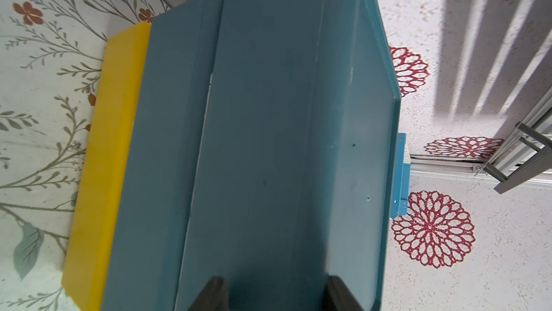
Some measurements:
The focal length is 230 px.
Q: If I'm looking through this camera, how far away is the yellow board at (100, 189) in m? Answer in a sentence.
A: It's roughly 0.166 m from the lens.
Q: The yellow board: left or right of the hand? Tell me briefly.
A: Confirmed: left.
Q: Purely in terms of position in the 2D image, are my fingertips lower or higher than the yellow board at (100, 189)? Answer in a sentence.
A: The fingertips are lower in the 2D image.
